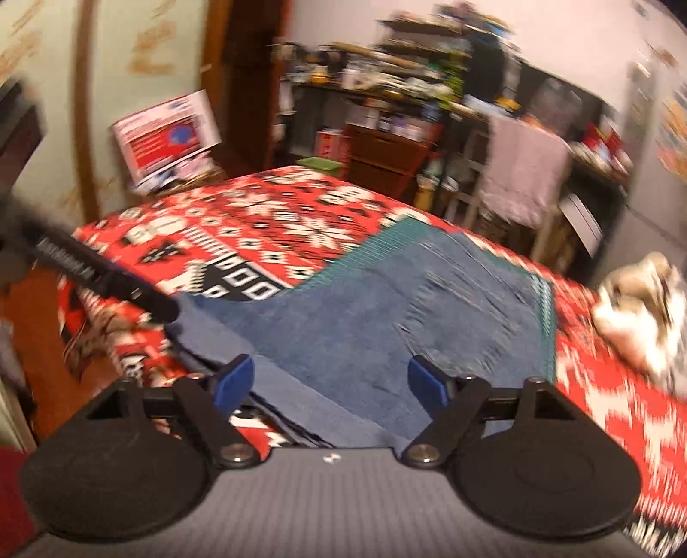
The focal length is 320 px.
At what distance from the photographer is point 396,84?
153.5cm

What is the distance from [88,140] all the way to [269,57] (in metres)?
1.418

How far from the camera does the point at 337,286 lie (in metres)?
0.323

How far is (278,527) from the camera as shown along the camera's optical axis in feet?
0.122

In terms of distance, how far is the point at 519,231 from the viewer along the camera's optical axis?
4.726ft

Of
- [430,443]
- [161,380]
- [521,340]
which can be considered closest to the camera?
[430,443]

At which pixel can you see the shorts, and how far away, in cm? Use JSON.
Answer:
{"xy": [344, 326], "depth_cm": 28.2}

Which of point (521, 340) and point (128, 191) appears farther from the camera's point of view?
point (128, 191)

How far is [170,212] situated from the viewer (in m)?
0.451

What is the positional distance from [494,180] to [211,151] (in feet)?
4.620

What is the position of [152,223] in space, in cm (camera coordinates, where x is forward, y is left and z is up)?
(41.5, 26.5, 8.7)

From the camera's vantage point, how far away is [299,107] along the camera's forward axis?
7.585 ft

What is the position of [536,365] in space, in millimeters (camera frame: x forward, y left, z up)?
(261, -205, -84)

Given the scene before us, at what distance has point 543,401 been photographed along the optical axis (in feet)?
0.236

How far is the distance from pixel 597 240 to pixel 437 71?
1342mm

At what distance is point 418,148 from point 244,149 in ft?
5.059

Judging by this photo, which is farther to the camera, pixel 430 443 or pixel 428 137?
pixel 428 137

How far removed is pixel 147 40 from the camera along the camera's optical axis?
101.1 cm
